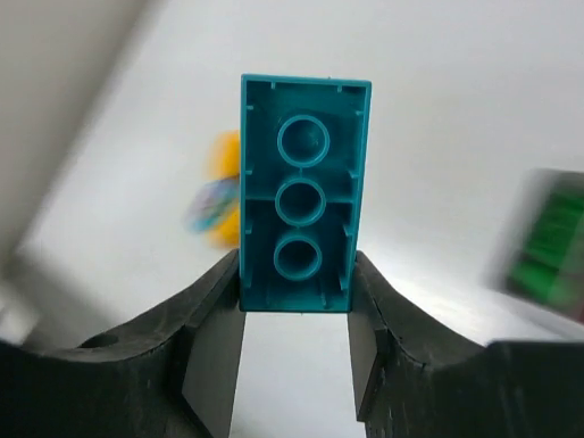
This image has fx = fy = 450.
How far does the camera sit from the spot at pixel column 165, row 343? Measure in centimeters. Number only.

7.6

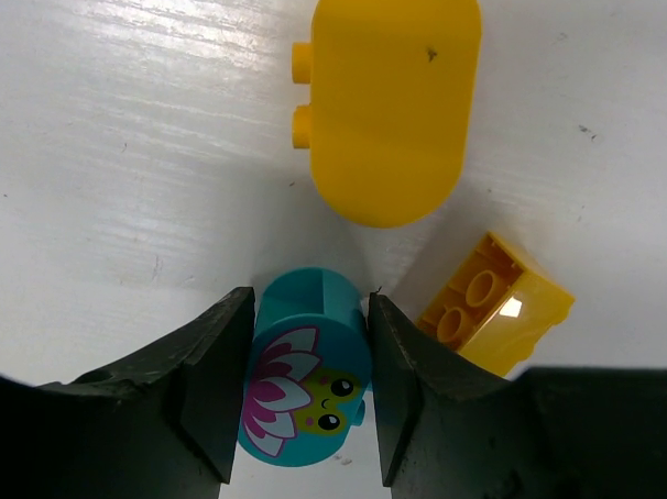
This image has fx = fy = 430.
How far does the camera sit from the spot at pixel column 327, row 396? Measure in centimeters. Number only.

13.6

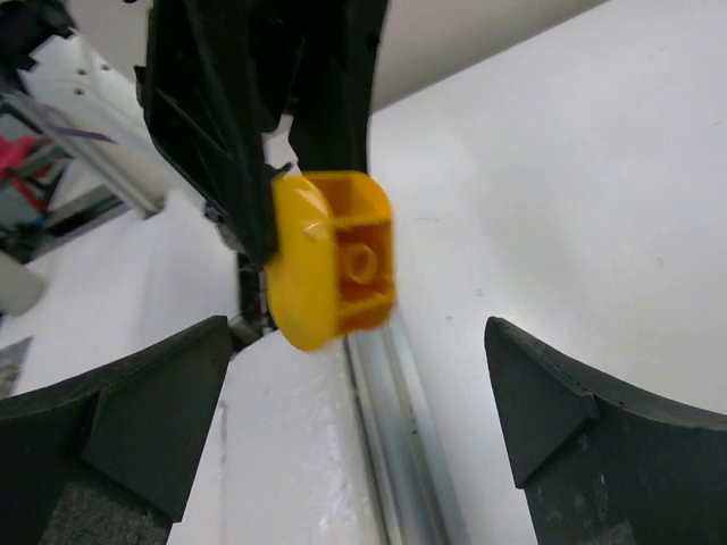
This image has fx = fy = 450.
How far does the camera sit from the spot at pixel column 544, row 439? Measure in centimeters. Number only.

9.8

